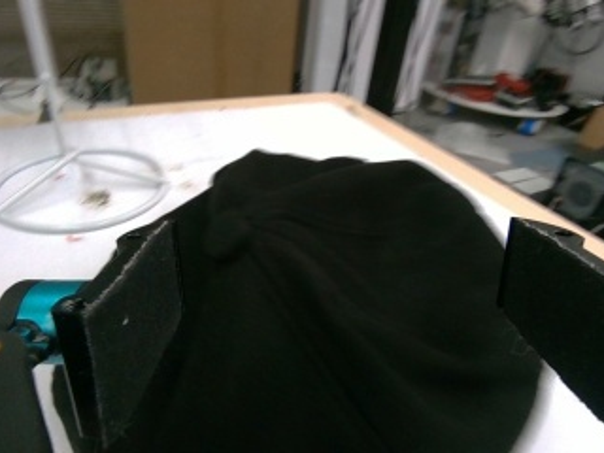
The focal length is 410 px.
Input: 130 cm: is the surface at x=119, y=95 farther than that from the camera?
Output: Yes
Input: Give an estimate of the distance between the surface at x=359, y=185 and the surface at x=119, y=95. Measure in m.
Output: Roughly 2.329 m
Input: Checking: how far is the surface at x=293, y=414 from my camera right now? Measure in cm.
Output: Roughly 16.1 cm
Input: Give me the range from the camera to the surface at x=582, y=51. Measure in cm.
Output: Roughly 277.6 cm
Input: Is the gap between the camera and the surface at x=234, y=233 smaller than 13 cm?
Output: No
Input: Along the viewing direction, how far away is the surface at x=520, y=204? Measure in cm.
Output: Roughly 39.7 cm
